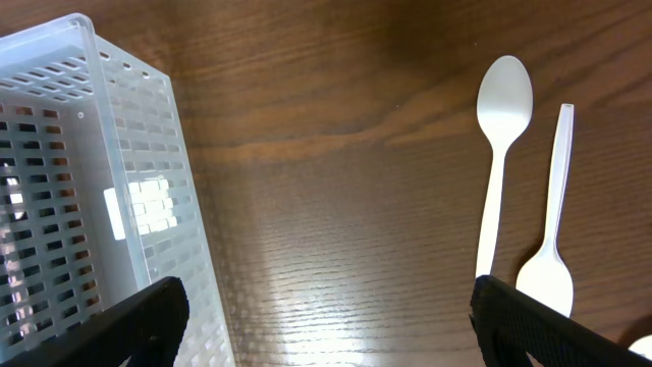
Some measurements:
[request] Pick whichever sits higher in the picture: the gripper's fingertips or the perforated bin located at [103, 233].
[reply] the perforated bin located at [103, 233]
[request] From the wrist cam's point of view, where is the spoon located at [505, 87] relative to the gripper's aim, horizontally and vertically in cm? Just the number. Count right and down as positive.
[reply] (12.9, -3.6)
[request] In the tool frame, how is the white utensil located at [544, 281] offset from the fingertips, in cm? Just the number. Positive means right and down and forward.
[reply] (15.7, 9.0, 11.2)
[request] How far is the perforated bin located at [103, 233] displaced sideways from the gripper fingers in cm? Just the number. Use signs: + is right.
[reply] -19.4
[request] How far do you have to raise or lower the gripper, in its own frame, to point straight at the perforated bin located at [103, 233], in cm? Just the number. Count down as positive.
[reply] 9.0
